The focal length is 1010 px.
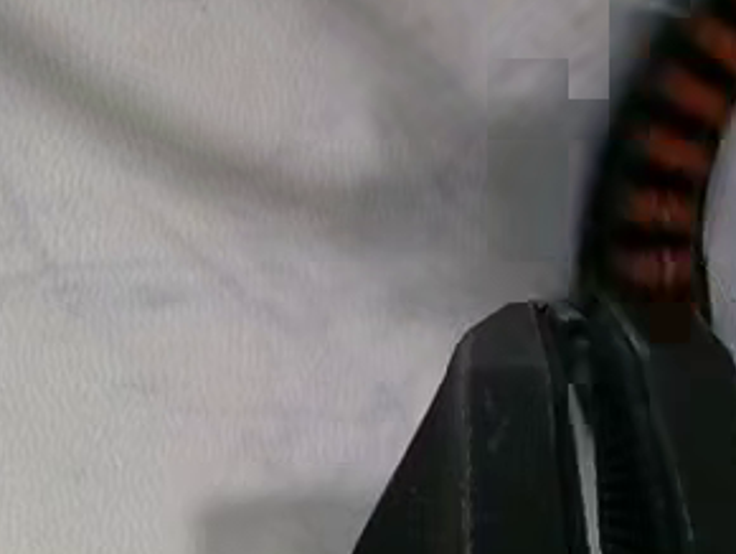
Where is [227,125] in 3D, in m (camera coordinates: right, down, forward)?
(-0.015, -0.017, 0.111)

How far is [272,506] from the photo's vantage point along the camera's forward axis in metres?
0.12

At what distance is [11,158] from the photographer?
109 millimetres

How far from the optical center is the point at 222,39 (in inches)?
4.36

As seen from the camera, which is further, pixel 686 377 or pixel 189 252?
pixel 189 252

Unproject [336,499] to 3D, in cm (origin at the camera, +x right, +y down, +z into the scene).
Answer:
(-0.3, 2.6, 11.7)

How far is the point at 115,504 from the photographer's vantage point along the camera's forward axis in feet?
0.37

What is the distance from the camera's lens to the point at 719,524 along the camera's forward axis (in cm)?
6.2

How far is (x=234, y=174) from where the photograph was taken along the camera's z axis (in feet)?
0.37

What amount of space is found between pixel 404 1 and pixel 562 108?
0.070 ft

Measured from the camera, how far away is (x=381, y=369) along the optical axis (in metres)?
0.12

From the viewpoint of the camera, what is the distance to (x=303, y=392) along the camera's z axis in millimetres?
115

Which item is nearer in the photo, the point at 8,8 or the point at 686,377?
the point at 686,377

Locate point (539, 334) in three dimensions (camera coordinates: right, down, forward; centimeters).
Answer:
(1.5, 0.5, 8.5)

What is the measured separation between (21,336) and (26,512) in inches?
0.75

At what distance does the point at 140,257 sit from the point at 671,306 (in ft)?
0.19

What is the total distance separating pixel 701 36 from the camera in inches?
4.18

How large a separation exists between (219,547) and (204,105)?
0.05 metres

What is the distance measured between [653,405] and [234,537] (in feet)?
0.20
